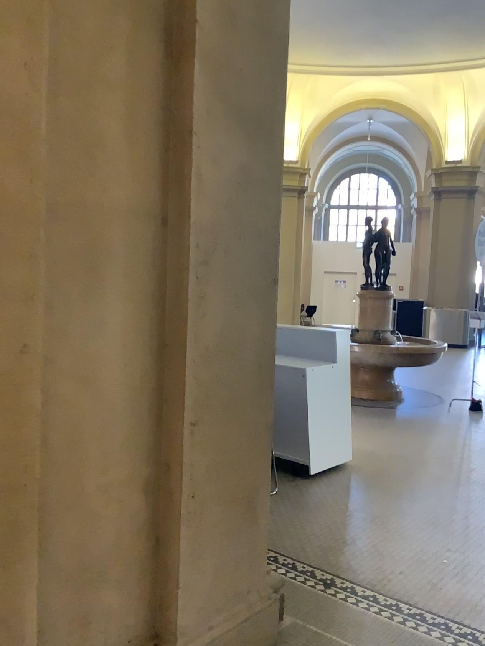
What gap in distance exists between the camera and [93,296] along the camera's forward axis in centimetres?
194

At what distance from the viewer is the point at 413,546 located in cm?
368

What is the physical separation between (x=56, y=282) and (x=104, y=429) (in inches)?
20.2

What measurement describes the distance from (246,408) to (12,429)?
1021mm

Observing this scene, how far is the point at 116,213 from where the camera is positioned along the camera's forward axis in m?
1.98

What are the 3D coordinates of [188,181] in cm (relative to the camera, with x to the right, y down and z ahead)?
(-19, -49, 213)

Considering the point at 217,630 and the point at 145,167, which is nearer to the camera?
the point at 145,167

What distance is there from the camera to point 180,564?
224 centimetres

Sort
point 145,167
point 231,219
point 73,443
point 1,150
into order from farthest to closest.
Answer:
point 231,219 > point 145,167 > point 73,443 > point 1,150

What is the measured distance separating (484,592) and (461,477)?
187 cm

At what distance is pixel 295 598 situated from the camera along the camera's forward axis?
3.03 metres

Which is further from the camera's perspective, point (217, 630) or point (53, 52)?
point (217, 630)

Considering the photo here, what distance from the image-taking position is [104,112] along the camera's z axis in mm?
1916

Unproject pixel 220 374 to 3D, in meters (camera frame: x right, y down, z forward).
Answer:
(-0.08, 0.19, 2.30)

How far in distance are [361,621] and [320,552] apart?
0.71 meters

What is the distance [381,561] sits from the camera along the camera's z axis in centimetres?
347

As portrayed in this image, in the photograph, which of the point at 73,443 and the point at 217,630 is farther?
the point at 217,630

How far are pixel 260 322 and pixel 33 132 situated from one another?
1172 mm

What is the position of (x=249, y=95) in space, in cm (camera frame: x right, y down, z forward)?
(2, -85, 229)

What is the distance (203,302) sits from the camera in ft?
7.22

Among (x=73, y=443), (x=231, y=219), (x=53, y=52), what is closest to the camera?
(x=53, y=52)

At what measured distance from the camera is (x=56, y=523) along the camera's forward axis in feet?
6.21

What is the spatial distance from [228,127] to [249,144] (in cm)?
11
